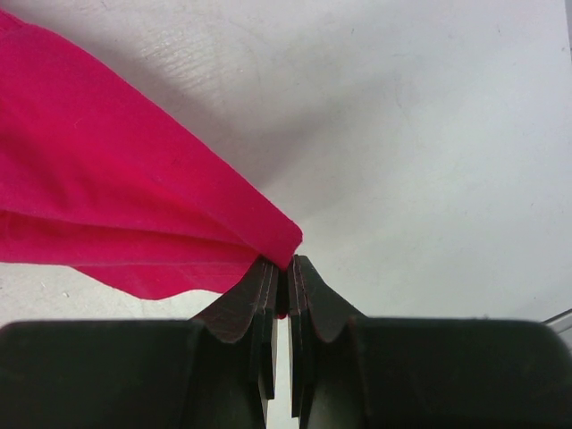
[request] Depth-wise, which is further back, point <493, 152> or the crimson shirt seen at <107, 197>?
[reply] point <493, 152>
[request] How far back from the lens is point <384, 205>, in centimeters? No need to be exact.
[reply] 26 centimeters
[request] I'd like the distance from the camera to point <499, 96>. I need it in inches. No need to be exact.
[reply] 10 inches
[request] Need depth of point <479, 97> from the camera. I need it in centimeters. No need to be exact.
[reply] 25 centimeters
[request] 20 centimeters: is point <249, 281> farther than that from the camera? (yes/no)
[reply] no
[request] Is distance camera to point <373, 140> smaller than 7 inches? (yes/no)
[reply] no
